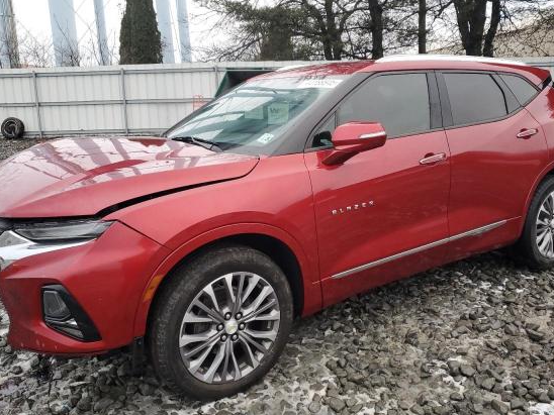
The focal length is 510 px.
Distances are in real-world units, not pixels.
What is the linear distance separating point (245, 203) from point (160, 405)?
1088 mm

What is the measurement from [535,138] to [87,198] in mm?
3147

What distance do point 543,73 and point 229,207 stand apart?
318 cm

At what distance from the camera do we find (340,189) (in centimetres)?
273

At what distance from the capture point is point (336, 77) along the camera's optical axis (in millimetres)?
3076

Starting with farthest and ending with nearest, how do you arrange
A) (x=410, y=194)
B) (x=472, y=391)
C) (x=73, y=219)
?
1. (x=410, y=194)
2. (x=472, y=391)
3. (x=73, y=219)

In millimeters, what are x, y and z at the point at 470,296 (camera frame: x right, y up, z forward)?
(1407, -646, 3668)

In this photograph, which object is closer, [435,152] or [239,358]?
[239,358]

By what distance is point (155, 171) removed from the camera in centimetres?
237

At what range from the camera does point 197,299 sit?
2359mm

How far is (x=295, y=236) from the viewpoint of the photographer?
2.59 metres

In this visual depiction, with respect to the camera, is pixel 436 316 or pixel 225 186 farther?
pixel 436 316

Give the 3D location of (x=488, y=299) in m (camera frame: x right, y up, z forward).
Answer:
(1.52, -0.66, 3.61)

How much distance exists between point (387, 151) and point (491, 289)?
5.13ft

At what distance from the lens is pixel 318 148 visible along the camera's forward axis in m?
2.76

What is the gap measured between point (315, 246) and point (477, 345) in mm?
1208

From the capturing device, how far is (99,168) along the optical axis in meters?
2.45

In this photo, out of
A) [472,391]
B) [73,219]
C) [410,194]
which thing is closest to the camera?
[73,219]

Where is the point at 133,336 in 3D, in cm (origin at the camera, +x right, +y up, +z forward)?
(-63, -57, 225)

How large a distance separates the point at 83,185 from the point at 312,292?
1283 millimetres

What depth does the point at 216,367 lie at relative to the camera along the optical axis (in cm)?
247

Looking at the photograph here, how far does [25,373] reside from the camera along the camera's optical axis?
2.82 metres

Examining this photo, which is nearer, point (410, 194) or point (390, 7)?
point (410, 194)
